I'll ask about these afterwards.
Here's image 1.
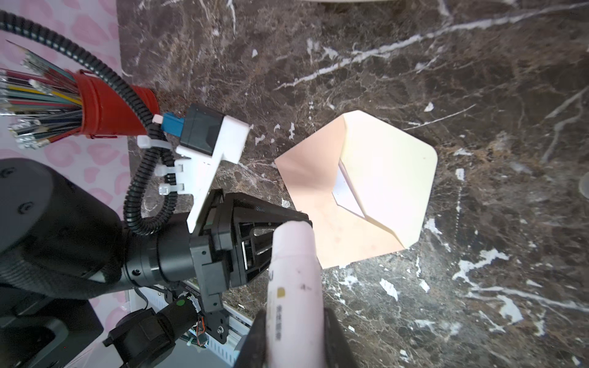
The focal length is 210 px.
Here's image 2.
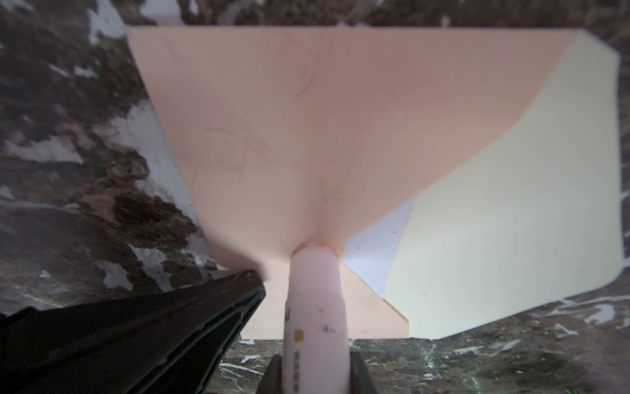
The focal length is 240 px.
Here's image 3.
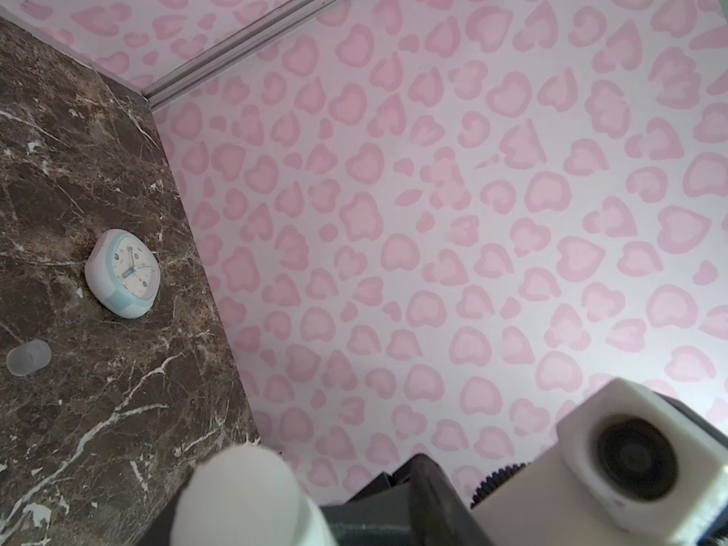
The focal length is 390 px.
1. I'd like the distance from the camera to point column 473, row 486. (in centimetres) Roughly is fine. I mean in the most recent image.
74 centimetres.
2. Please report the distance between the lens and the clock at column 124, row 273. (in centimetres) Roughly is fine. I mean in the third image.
44 centimetres.
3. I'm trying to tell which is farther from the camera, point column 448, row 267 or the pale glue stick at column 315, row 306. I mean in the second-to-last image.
Point column 448, row 267.
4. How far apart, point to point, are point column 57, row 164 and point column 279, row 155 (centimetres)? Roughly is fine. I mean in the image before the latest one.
8 centimetres.
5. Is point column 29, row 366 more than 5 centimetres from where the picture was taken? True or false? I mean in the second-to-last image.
True.
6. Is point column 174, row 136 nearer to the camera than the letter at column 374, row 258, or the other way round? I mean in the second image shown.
Point column 174, row 136.
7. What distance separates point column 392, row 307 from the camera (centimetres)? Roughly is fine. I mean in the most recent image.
74 centimetres.
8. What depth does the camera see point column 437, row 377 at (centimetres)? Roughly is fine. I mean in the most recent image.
74 centimetres.
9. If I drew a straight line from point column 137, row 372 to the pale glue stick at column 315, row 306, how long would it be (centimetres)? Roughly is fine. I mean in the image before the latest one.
6 centimetres.
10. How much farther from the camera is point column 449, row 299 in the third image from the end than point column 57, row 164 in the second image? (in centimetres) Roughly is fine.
14 centimetres.
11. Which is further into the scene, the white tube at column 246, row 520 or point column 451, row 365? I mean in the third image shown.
Point column 451, row 365.
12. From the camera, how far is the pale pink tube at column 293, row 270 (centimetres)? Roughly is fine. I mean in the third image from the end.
9 centimetres.
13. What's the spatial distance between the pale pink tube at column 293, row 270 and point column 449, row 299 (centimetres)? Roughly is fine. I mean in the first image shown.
23 centimetres.
